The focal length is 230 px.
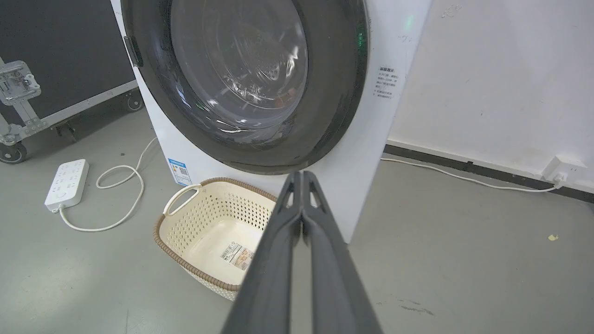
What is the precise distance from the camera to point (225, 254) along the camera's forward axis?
0.620 meters

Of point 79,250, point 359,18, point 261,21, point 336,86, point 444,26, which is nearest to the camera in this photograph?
point 359,18

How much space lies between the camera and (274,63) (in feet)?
1.452

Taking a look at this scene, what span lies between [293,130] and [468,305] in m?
0.610

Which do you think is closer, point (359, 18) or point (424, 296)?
point (359, 18)

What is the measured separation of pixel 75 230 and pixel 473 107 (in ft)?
4.514

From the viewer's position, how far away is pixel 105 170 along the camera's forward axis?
2.902ft

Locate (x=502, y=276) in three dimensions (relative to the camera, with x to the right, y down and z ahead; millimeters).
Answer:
(573, 309, 601)

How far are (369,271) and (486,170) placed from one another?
2.263 ft

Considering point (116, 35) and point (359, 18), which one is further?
point (116, 35)

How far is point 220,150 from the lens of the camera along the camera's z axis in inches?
21.37

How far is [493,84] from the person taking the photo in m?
0.739

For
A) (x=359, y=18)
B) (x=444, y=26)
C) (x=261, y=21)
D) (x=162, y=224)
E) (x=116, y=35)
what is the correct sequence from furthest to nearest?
(x=116, y=35), (x=444, y=26), (x=162, y=224), (x=261, y=21), (x=359, y=18)

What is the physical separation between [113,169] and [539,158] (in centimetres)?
165.7

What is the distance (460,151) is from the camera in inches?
35.47

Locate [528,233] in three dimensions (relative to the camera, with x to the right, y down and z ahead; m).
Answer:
(0.763, 0.224, 0.709)

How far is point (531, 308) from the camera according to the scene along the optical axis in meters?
0.534

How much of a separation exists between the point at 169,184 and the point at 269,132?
555mm

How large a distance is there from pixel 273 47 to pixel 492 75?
759mm

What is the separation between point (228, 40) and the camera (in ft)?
1.484

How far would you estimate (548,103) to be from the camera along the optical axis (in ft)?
2.341

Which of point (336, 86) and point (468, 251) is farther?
point (468, 251)

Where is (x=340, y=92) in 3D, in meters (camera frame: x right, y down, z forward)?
(0.069, -0.112, 0.351)
